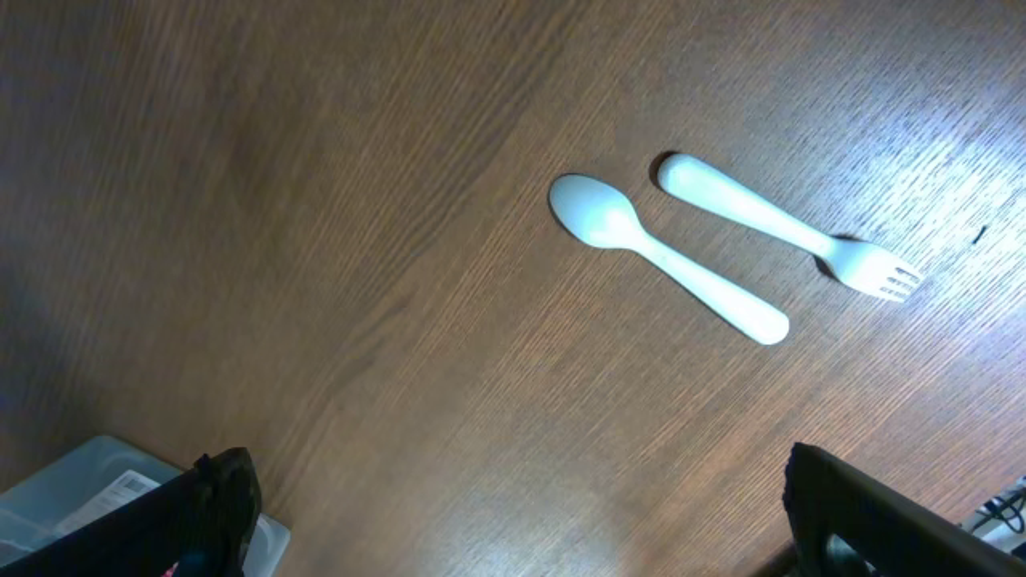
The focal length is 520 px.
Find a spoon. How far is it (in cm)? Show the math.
Position in the image: (593, 209)
Opposite edges: (552, 184), (782, 337)
Size in the image = sqrt((782 - 552)**2 + (337 - 184)**2) = 276 px
Physical size ~ 16.0 cm
Distance from the camera = focal length * physical size / size in the image = 520 * 16.0 / 276 = 30.1 cm
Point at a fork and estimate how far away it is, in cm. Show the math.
Position in the image: (868, 266)
Opposite edges: (660, 164), (913, 291)
Size in the image = sqrt((913 - 660)**2 + (291 - 164)**2) = 283 px
Physical size ~ 15.8 cm
Distance from the camera = focal length * physical size / size in the image = 520 * 15.8 / 283 = 29.0 cm
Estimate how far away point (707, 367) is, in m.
0.32
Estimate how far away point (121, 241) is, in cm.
33.2
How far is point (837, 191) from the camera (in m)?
0.28
